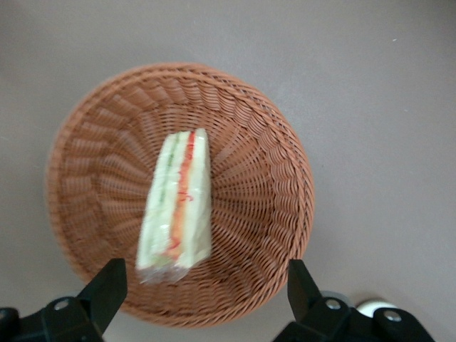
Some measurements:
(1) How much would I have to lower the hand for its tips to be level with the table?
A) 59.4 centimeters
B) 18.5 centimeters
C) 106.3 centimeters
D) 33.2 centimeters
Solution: B
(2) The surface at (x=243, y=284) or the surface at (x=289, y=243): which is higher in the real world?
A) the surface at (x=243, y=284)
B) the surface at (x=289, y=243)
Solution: B
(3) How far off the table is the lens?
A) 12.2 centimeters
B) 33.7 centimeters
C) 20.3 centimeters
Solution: B
